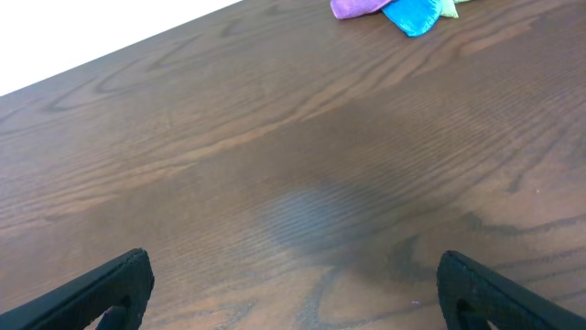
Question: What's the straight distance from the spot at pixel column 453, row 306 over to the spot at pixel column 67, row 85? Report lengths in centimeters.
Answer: 66.4 cm.

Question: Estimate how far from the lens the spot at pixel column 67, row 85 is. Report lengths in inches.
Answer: 21.1 in.

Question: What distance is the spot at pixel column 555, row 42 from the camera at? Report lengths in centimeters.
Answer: 36.5 cm.

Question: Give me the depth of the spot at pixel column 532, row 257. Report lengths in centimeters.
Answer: 24.5 cm.

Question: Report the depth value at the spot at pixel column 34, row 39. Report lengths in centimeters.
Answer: 53.3 cm.

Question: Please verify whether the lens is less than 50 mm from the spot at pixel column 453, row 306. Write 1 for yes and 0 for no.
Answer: 0

